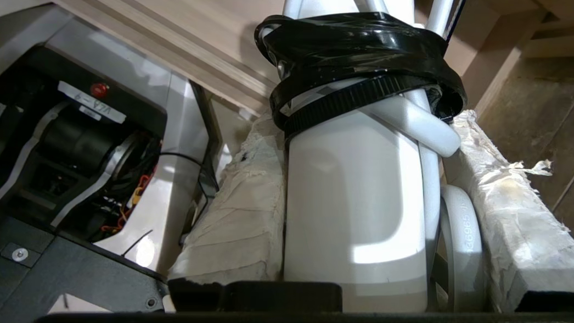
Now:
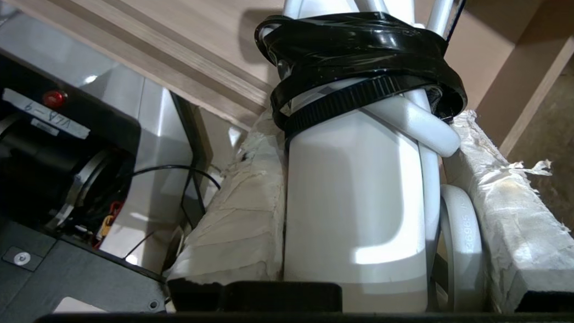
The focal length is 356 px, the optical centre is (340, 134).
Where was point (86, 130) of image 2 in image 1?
[123, 116]
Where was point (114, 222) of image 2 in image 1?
[144, 192]
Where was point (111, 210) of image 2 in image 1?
[140, 183]
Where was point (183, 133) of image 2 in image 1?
[201, 120]
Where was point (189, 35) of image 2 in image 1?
[209, 40]
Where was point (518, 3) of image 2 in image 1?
[482, 15]
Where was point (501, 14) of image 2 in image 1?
[467, 25]
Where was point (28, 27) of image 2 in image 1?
[80, 32]
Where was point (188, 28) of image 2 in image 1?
[208, 35]
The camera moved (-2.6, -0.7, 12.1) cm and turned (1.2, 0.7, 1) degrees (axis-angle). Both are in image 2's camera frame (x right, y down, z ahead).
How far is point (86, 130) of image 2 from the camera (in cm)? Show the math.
Match in image 1: (123, 116)
Lens distortion: small
Without the rotation = (123, 116) rotated by (-1.2, -0.7, -1) degrees = (117, 127)
Parallax in x = 117 − 86 = 31 px
Pixels from centre = 117 − 340 = -223 px
Depth = (focal length × move right − pixels from centre × move ahead) / parallax = (356 × (-2.6) − (-223) × 12.1) / 31 = (-925.6 − (-2698.3)) / 31 = 1772.7 / 31 = 57.2 cm
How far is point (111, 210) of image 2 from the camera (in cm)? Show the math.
Match in image 1: (140, 183)
Lens distortion: small
Without the rotation = (140, 183) rotated by (-1.2, -0.7, -1) degrees = (135, 195)
Parallax in x = 135 − 111 = 24 px
Pixels from centre = 135 − 340 = -205 px
Depth = (focal length × move right − pixels from centre × move ahead) / parallax = (356 × (-2.6) − (-205) × 12.1) / 24 = (-925.6 − (-2480.5)) / 24 = 1554.9 / 24 = 64.8 cm
